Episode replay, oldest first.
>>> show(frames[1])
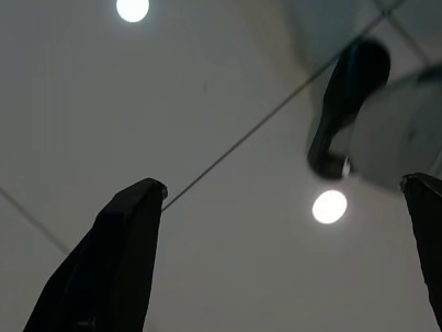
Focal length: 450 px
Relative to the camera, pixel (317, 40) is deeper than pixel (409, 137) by 293 millimetres.
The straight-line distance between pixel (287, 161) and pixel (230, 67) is 145 millimetres.
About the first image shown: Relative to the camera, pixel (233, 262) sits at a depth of 633 millimetres.
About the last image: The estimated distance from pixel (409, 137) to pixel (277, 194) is 367 millimetres.
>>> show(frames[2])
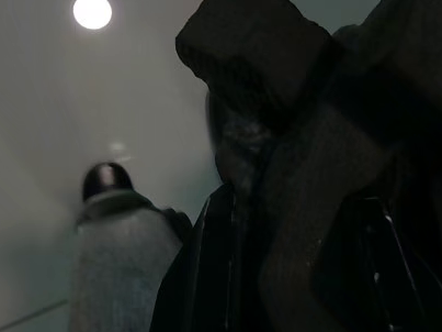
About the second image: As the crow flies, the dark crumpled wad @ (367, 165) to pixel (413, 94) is 19 millimetres.
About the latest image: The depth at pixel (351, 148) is 94 millimetres.
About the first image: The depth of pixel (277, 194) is 603 millimetres.
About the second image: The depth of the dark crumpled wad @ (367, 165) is 95 millimetres.
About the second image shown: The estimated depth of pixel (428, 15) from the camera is 80 millimetres.
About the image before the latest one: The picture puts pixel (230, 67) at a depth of 554 millimetres.
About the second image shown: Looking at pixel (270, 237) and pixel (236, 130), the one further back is pixel (236, 130).
